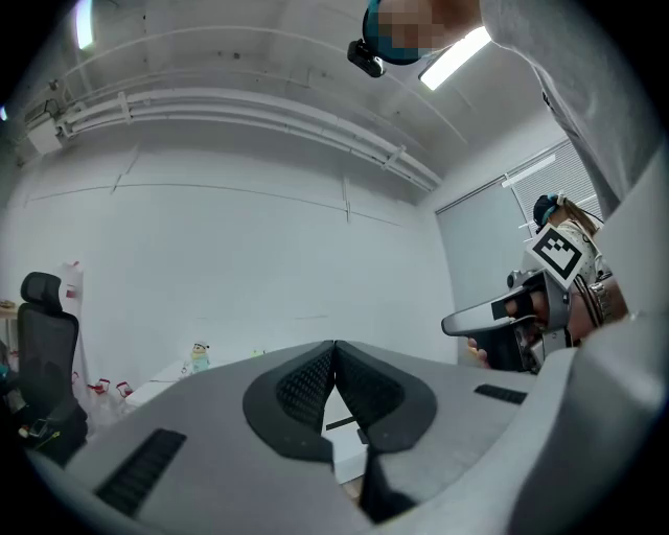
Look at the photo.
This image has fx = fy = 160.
* **the point at column 401, row 274 behind the point at column 264, row 182 (depth):** 39.5 cm
* **the point at column 370, row 326 observed depth:** 121.4 cm
* **the point at column 469, row 179 distance from viewpoint:** 104.8 cm
* **lens-to-point at column 307, row 261 distance:** 109.5 cm
* **distance between the point at column 264, row 182 and the point at column 307, row 261:** 68.5 cm
* **the point at column 455, row 245 depth:** 127.2 cm
